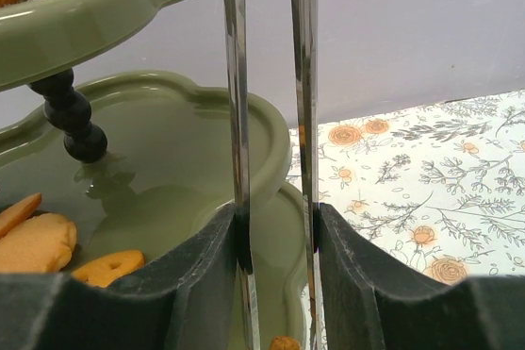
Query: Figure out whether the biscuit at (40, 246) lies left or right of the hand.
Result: left
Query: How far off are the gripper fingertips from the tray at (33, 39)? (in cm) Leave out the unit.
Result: 9.8
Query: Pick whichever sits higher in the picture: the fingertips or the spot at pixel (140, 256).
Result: the fingertips
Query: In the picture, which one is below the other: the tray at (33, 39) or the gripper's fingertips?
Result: the gripper's fingertips
